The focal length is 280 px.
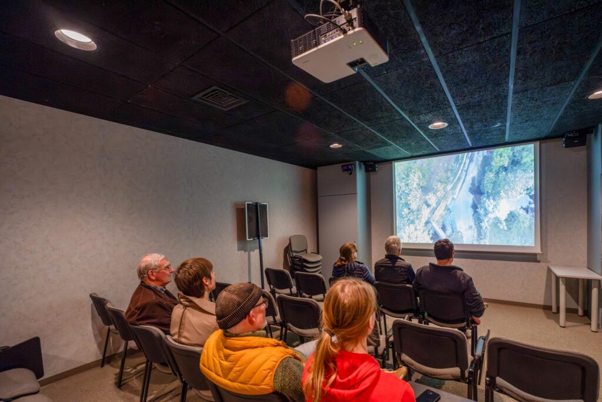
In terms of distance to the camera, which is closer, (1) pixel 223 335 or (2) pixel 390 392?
(2) pixel 390 392

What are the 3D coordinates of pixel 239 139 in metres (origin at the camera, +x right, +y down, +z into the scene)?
(-0.89, -0.90, 4.03)

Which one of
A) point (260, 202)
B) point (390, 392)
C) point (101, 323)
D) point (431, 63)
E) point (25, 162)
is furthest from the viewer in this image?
point (260, 202)

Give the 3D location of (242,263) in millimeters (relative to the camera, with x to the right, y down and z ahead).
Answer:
(-998, 1074, 4727)

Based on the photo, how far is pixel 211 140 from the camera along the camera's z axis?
4125 millimetres

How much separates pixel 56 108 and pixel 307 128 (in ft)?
8.73

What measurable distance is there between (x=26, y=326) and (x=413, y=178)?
5.97 metres

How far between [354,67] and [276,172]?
12.5ft

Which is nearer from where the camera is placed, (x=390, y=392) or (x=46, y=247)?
(x=390, y=392)

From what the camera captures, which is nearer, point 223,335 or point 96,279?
point 223,335

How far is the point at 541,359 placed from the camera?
1435 millimetres

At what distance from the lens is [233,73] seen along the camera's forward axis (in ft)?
7.13

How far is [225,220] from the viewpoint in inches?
177

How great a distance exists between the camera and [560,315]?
371cm

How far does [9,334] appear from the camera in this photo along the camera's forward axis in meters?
2.45

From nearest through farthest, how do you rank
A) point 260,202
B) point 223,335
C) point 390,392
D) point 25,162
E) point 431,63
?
point 390,392 → point 223,335 → point 431,63 → point 25,162 → point 260,202

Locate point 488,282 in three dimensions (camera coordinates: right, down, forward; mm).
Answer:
(3299, 1429, 4879)

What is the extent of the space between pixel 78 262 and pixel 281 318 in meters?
2.20

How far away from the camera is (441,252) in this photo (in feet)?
8.87

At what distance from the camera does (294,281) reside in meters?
5.70

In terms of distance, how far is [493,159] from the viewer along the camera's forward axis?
4.76m

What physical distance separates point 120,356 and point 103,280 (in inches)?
36.5

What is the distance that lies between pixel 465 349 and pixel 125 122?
12.9 ft
